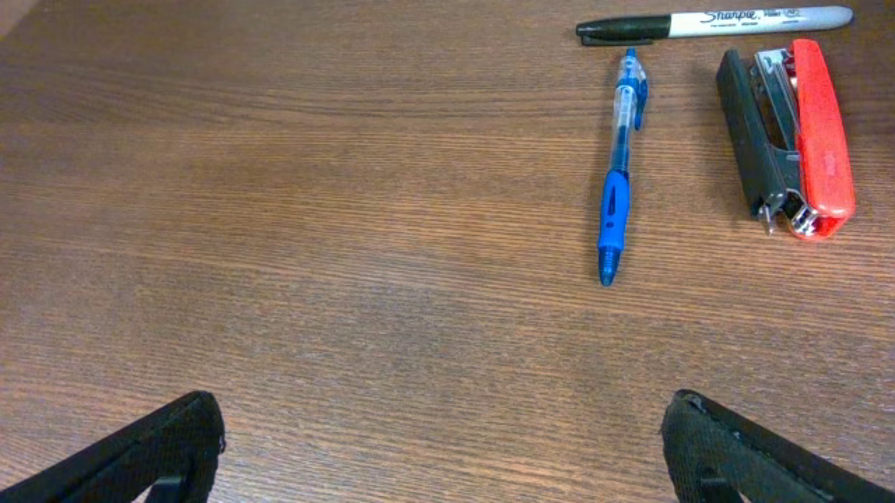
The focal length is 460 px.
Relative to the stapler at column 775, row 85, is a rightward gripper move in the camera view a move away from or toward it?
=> toward
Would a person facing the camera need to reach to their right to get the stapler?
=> no
